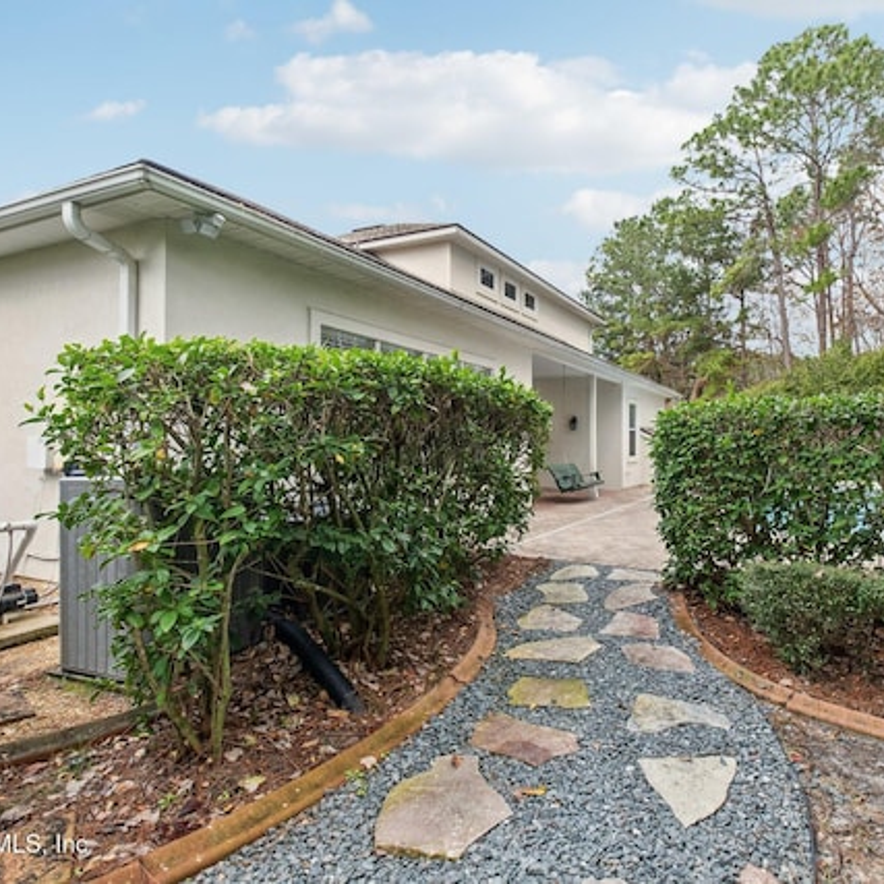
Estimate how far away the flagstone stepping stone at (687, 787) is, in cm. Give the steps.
Edges: (638, 764), (737, 764)
Real size ~ 38.7 cm
Size in pixels = 737 - 638 = 99 px
Focal length ~ 570 px
Distance from the camera = focal length * real size / size in pixels = 570 * 38.7 / 99 = 222.8 cm
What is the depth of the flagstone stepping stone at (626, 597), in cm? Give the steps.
Edges: (603, 603), (652, 590)
Real size ~ 38.8 cm
Size in pixels = sqrt((652 - 603)**2 + (603 - 590)**2) = 51 px
Distance from the camera = focal length * real size / size in pixels = 570 * 38.8 / 51 = 433.6 cm
